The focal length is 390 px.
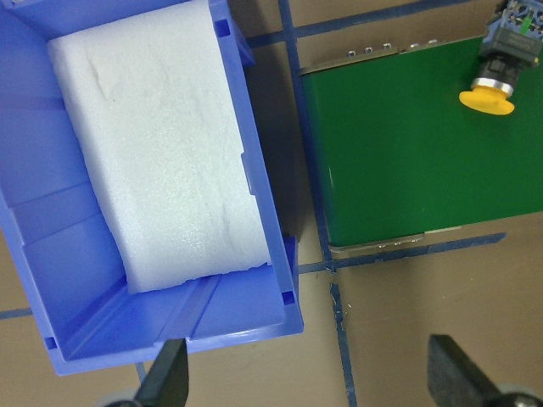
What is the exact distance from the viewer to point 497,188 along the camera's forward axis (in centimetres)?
32.6

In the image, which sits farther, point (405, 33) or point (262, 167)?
point (405, 33)

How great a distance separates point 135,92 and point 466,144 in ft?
0.969

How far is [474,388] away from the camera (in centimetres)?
11.0

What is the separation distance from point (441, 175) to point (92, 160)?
1.052 ft

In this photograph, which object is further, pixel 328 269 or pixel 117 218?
pixel 328 269

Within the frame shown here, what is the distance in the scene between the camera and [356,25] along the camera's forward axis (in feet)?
1.226

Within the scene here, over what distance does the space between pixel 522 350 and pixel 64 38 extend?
1.874ft

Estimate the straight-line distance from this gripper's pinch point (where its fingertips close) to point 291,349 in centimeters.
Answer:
30.9

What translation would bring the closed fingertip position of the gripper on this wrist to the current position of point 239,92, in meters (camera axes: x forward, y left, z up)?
(0.098, 0.035, 0.131)

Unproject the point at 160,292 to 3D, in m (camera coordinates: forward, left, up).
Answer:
(0.402, 0.115, -0.089)

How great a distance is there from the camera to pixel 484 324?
431 mm

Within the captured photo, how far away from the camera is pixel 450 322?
433 mm

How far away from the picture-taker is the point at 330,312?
0.437 metres

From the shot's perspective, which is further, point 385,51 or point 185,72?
point 185,72

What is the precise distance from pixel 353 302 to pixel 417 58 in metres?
0.256

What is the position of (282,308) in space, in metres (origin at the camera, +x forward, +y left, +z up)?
(0.311, -0.007, -0.082)

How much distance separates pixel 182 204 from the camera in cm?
38.5

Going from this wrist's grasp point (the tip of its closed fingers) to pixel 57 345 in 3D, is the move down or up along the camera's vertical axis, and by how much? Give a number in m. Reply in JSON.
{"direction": "down", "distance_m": 0.053}

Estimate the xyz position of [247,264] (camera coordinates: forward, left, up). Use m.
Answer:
(0.397, 0.027, -0.061)

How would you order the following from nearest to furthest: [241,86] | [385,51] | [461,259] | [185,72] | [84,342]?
[241,86]
[385,51]
[84,342]
[185,72]
[461,259]

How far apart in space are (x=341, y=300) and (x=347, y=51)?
259 millimetres

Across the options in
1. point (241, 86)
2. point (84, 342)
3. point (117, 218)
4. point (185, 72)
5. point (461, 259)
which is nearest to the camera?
point (241, 86)

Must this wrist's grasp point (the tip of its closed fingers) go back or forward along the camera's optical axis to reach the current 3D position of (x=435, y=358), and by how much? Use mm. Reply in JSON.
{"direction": "back", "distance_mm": 23}

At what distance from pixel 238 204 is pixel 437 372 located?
27.0 cm

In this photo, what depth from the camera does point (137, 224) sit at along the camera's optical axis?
39.1 centimetres

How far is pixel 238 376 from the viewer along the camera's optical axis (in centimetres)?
46.1
